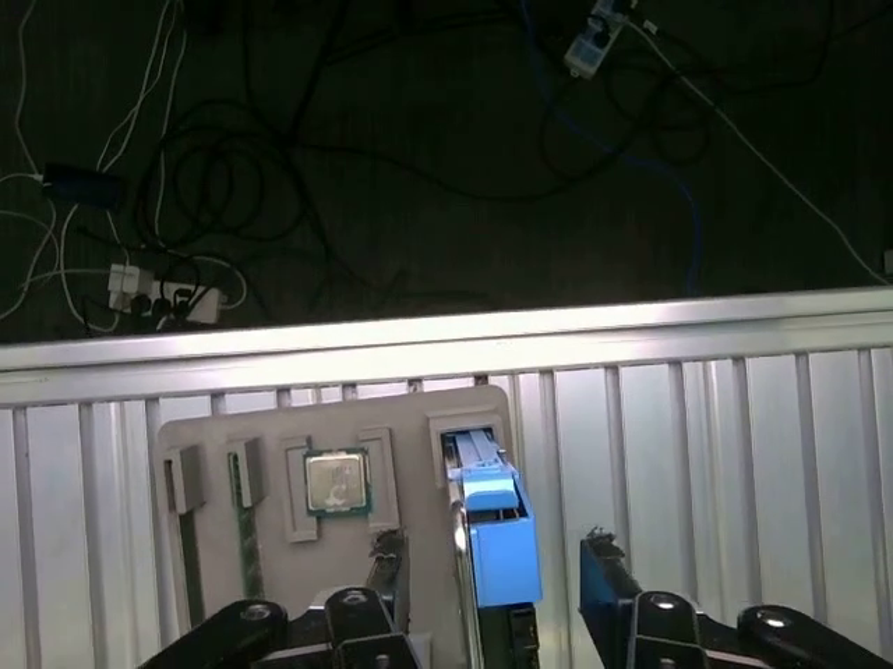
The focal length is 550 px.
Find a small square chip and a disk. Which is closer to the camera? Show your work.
Small square chip: at (336, 482), depth ≈ 30.9 cm
Disk: at (501, 523), depth ≈ 17.4 cm
Depths: 17.4 < 30.9
Closer to the camera: disk
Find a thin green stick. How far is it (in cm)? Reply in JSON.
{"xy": [250, 537], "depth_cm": 30.9}
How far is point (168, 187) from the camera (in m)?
1.120
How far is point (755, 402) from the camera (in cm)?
33.2
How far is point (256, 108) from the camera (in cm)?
111.4
